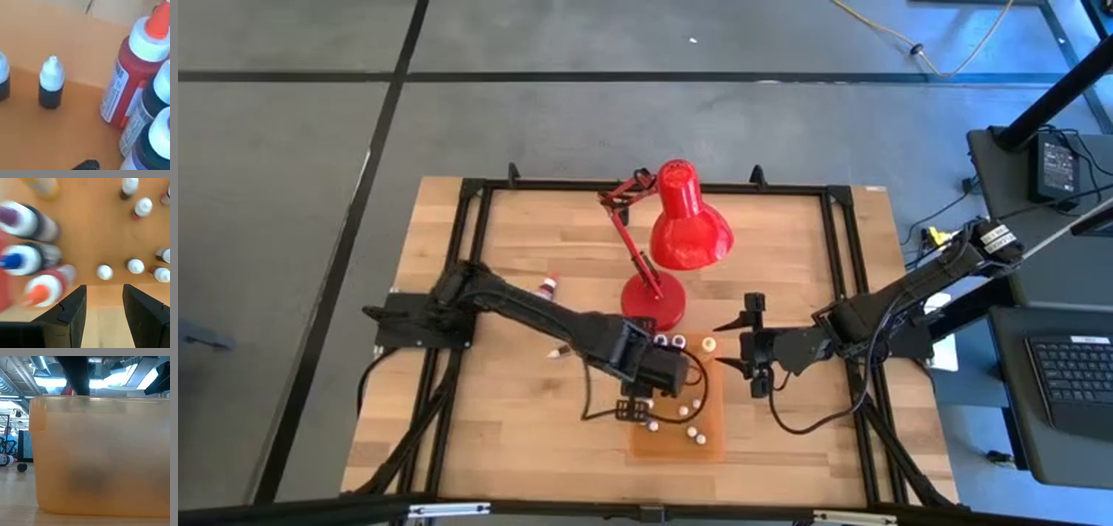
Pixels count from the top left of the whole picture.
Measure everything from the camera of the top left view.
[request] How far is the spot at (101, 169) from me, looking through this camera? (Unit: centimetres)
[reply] about 27.7 centimetres
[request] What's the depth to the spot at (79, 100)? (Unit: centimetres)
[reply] about 31.1 centimetres
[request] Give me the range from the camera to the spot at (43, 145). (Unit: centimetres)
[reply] about 28.2 centimetres
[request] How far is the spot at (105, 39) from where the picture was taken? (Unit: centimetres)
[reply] about 29.2 centimetres
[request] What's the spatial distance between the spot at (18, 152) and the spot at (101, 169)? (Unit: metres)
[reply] about 0.061 metres
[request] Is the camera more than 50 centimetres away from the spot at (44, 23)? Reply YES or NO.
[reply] NO
